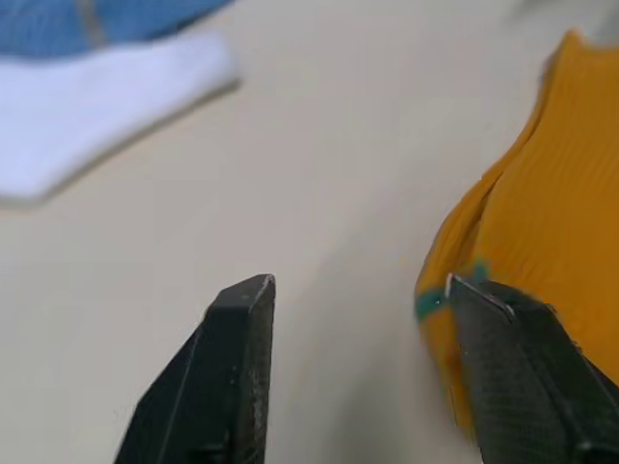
Depth estimate for the surface at 543,100, please.
=> Somewhere near 22 cm.
Is it the case that the surface at 378,315 lies farther from the camera than the surface at 0,130? Reply YES or NO.
=> NO
Who's farther from the camera here, the surface at 163,400 or the surface at 362,224?
=> The surface at 362,224 is farther.
Compare the depth of the surface at 253,3 and the surface at 570,387. Which is farther?
=> The surface at 253,3 is deeper.
